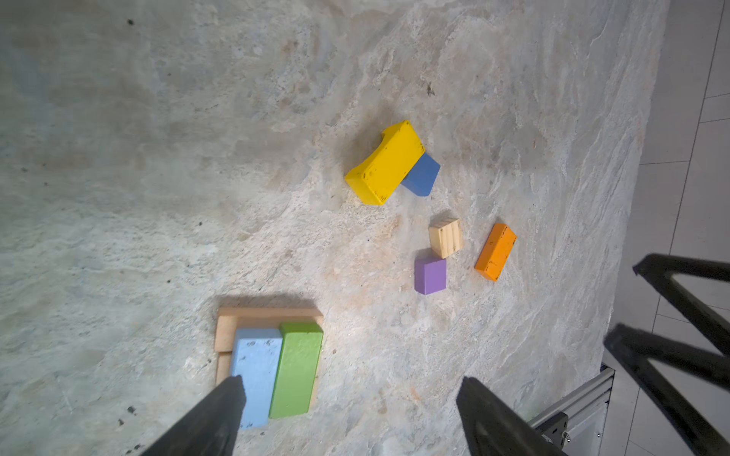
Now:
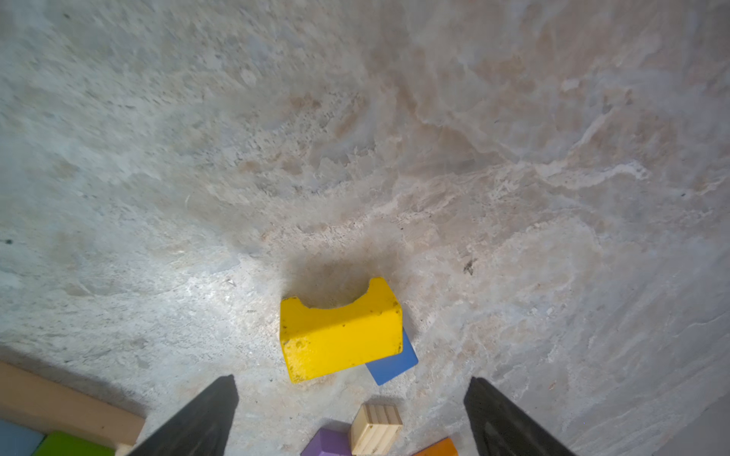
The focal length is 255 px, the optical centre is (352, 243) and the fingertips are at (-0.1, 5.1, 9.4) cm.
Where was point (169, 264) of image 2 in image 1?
[277, 190]
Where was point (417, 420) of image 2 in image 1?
[468, 222]
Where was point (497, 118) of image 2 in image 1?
out of view
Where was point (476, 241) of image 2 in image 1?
[423, 70]
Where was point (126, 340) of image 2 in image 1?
[281, 256]
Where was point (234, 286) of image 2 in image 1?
[316, 184]
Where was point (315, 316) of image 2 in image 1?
[367, 158]
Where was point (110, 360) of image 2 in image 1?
[280, 275]
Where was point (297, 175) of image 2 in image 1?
[309, 92]
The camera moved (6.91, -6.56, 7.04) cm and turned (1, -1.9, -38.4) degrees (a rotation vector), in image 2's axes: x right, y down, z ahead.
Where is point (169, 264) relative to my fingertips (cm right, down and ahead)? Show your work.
In image 1: (277, 190)
Lens distortion: small
Without the rotation = (277, 190) rotated by (-1, 1.9, 38.4) degrees = (333, 163)
Parallax in x = 333 - 169 = 164 px
Pixels from centre = 333 - 352 = -19 px
Depth = (focal length * move right - pixels from centre * move ahead) / parallax = (255 * 6.91 - (-19) * 7.04) / 164 = (1762.05 - (-133.76)) / 164 = 1895.81 / 164 = 11.6 cm
Right of the camera = (x - centre x) * depth / focal length = (169 - 352) * 11.6 / 255 = -8.3 cm
Down from the camera = (y - centre y) * depth / focal length = (264 - 243) * 11.6 / 255 = 1.0 cm
Offset = (right, down, depth) - fingertips = (-8.3, 1.0, 11.6) - (-0.1, 5.1, 9.4) = (-8.2, -4.1, 2.2) cm
Between the fingers? no
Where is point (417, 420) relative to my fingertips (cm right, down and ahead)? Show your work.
In image 1: (468, 222)
Lens distortion: small, but non-square pixels can throw off triangulation
Estimated depth: about 20.9 cm
Right of the camera: about 5.4 cm
Down from the camera: about 13.6 cm
Offset = (right, down, depth) - fingertips = (5.4, 13.6, 20.9) - (-0.1, 5.1, 9.4) = (5.5, 8.5, 11.5) cm
Between the fingers? no
